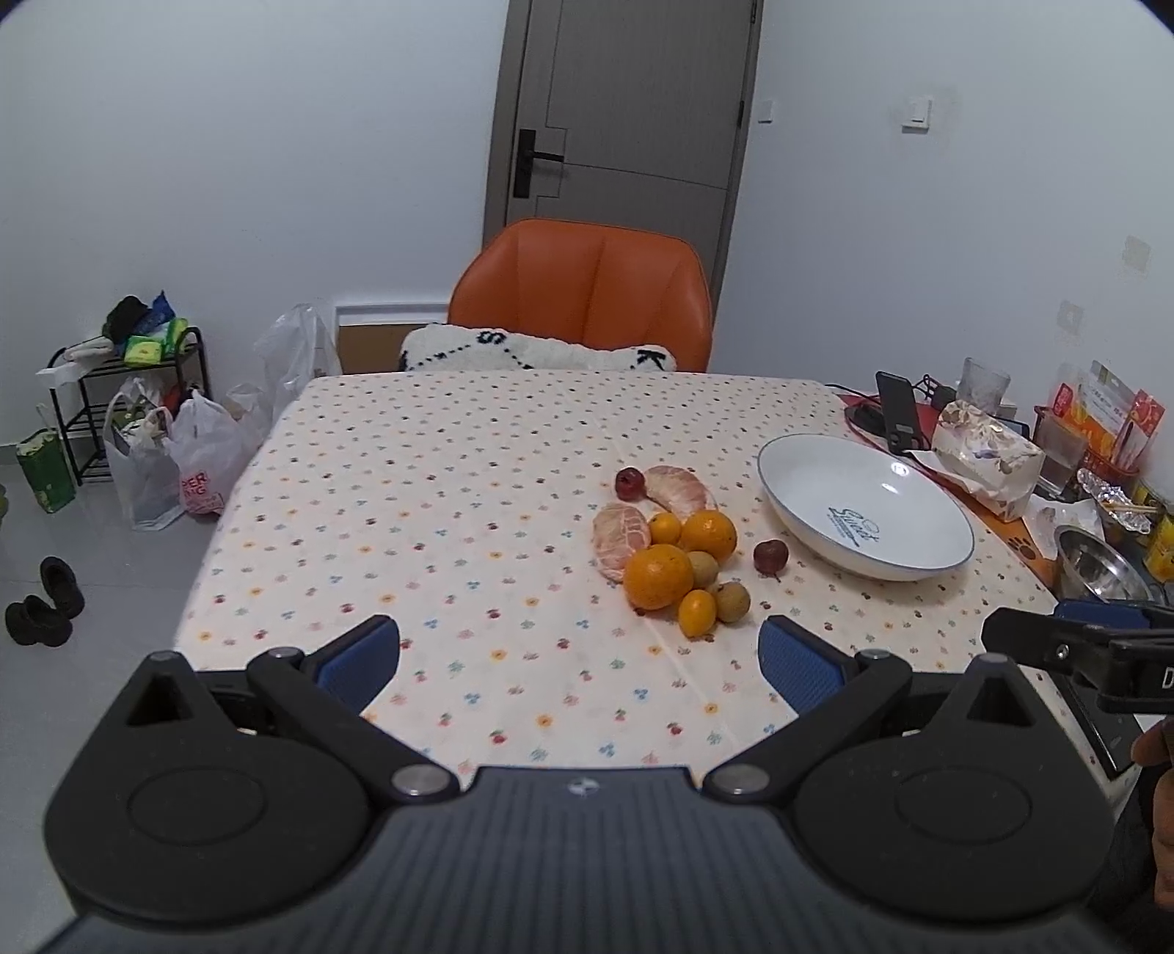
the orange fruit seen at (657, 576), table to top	3.7 cm
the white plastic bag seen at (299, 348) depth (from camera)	145.0 cm
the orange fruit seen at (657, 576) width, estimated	4.2 cm
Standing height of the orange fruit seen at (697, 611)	2.1 cm
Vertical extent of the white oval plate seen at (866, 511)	3.8 cm
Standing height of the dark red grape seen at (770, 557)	2.0 cm
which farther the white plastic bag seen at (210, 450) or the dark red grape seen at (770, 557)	the white plastic bag
